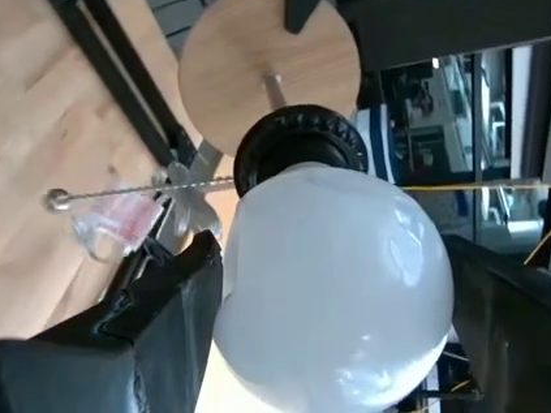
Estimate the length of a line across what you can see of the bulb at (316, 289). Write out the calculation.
Real size ≈ 5.3 cm
Edges: (226, 277), (450, 309)
Apparent size = √((450 − 226)² + (309 − 277)²) = 226 px
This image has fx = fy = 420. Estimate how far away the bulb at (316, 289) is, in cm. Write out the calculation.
Distance from the camera = focal length × real size ÷ apparent size = 420 × 5.3 ÷ 226 = 9.8 cm
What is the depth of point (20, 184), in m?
0.43
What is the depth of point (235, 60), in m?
0.30
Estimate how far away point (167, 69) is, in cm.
70.6
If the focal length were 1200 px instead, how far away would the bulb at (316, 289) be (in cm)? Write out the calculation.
Distance from the camera = focal length × real size ÷ apparent size = 1200 × 5.3 ÷ 226 = 28.1 cm
